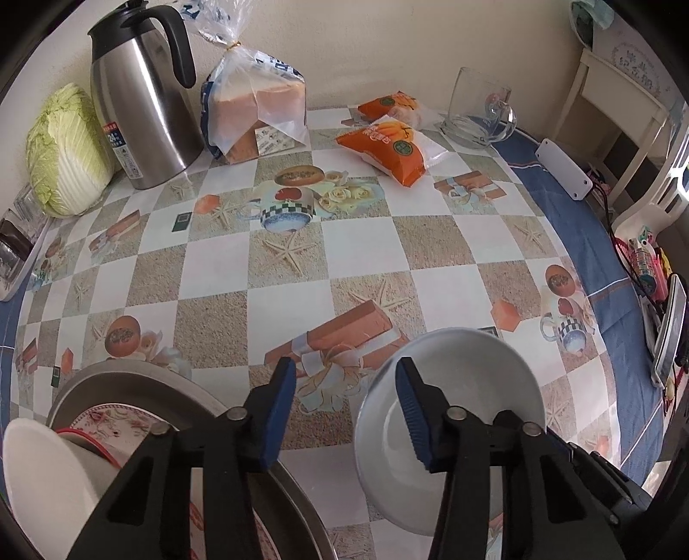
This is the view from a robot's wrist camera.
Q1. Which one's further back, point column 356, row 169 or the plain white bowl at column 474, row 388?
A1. point column 356, row 169

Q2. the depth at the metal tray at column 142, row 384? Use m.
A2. 0.114 m

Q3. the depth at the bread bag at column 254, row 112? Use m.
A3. 0.215 m

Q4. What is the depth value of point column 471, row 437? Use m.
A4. 0.063 m

